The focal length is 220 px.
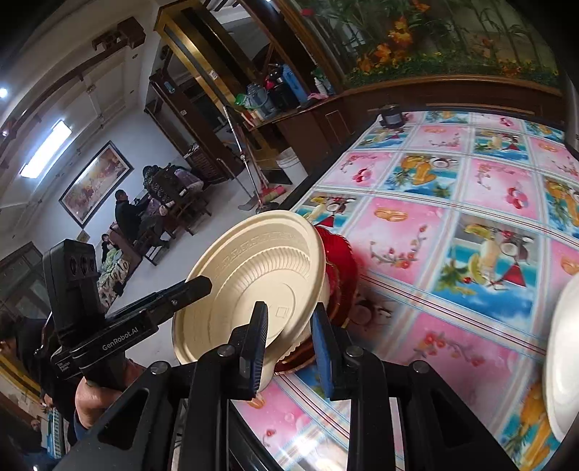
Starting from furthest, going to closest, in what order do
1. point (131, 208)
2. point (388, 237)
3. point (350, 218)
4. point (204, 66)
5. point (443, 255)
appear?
point (131, 208) > point (204, 66) > point (350, 218) > point (388, 237) > point (443, 255)

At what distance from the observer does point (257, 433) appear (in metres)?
0.179

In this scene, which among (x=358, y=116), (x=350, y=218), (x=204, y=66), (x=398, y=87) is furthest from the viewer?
(x=204, y=66)

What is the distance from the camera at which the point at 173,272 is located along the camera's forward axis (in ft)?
8.368

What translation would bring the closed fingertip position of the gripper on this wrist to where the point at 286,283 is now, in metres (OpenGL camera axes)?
(0.000, 0.009, -0.053)

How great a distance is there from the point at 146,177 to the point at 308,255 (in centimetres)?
322.8

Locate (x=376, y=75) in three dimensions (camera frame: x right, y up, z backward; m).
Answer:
(0.539, 1.036, -0.933)

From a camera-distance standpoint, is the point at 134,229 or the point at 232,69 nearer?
the point at 232,69

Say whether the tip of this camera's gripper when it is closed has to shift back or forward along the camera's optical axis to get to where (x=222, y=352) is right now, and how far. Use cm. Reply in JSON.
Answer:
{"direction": "back", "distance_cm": 5.3}

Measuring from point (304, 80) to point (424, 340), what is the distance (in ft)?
5.528

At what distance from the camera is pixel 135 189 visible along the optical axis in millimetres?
3855

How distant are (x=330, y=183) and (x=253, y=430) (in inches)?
17.25

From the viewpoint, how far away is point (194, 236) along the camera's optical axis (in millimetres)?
2911

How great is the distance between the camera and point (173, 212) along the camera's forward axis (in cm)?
275.5

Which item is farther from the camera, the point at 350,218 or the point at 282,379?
the point at 350,218

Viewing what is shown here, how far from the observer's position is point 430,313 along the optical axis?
0.594 feet

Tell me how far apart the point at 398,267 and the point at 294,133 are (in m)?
1.632

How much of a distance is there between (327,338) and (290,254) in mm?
111

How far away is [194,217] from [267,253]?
10.845 ft

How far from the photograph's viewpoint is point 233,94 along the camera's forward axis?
66.31 inches

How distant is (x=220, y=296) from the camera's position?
207 mm

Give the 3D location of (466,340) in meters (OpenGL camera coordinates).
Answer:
(0.166, -0.083, -0.141)

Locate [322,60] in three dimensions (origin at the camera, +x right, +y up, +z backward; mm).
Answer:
(234, 1216, -1026)

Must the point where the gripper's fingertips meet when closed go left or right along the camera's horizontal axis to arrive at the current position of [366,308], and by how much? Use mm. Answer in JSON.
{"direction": "right", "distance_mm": 88}

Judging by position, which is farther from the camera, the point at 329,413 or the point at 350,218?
the point at 350,218

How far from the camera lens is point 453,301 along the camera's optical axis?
17.3 cm

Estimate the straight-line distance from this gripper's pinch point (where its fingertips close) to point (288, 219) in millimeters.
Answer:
80
